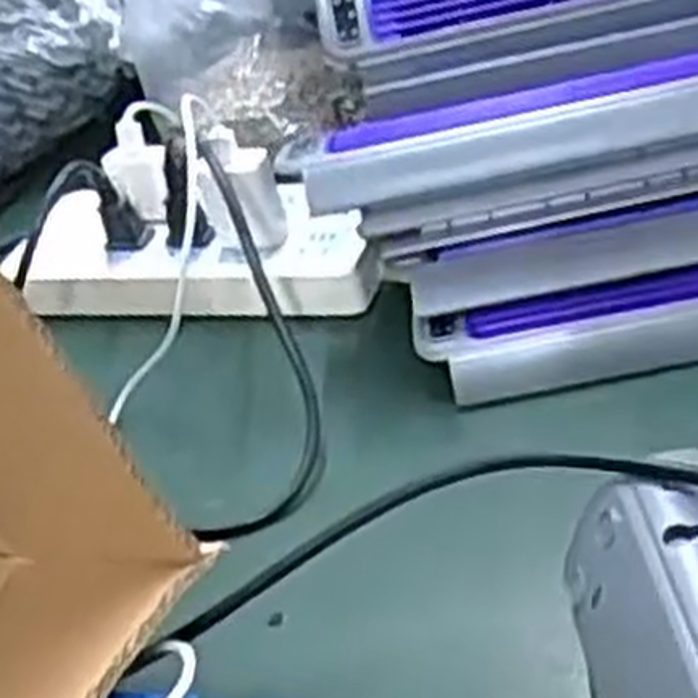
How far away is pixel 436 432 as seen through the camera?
622mm

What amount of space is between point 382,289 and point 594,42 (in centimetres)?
17.1

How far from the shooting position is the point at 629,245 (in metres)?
0.637

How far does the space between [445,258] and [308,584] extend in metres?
0.178

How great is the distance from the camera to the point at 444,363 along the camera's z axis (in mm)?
635

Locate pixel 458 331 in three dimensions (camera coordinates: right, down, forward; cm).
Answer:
(5.5, -0.9, 63.1)

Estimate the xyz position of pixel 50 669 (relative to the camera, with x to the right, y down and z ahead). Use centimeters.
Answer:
(-10.0, 10.8, 45.7)

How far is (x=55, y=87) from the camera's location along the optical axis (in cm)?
90.8

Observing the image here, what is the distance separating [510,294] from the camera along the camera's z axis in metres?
0.645

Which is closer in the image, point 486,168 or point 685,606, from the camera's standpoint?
point 685,606

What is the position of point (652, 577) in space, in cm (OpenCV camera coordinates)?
(10.0, 7.6, 41.9)

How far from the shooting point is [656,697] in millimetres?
409

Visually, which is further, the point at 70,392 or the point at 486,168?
the point at 486,168

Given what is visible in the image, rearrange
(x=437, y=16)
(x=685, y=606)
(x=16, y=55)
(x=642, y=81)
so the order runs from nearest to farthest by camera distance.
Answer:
(x=685, y=606), (x=642, y=81), (x=437, y=16), (x=16, y=55)

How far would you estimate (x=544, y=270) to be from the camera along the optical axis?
0.643 meters

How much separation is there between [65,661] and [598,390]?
0.284 m

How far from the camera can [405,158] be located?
2.032ft

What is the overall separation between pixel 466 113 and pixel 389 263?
0.283 ft

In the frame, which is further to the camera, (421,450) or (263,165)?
(263,165)

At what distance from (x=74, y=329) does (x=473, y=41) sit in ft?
0.983

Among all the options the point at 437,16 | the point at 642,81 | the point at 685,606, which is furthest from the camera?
the point at 437,16

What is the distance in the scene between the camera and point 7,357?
17.19 inches

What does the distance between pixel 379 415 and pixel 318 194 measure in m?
0.113
